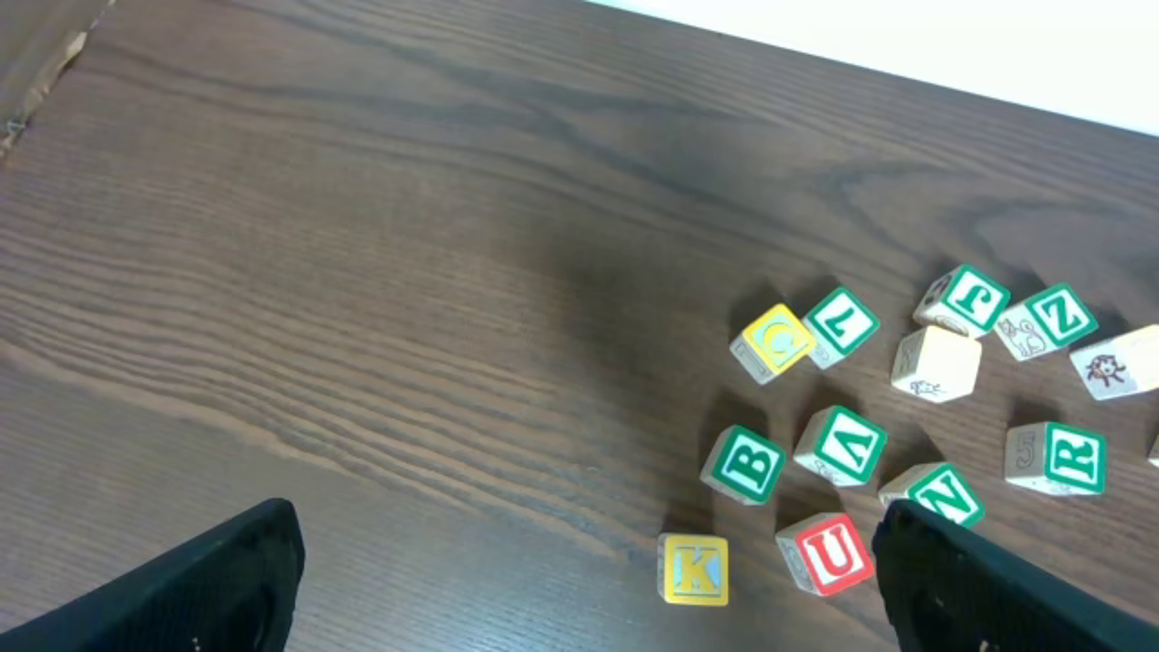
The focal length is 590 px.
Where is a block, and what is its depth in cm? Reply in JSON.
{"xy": [938, 355], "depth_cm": 30.8}
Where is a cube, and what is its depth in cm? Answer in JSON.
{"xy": [823, 549], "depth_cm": 28.0}
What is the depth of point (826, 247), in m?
0.363
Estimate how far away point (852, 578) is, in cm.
27.7
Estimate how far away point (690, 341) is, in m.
0.344
